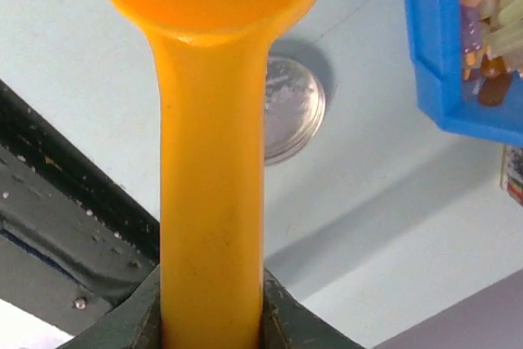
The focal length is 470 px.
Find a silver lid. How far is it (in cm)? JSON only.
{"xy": [294, 101], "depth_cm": 33.6}
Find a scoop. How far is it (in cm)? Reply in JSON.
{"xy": [210, 3], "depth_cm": 9.5}
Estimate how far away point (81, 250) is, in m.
0.386
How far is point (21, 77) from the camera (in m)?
0.286
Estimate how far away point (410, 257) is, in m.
0.501
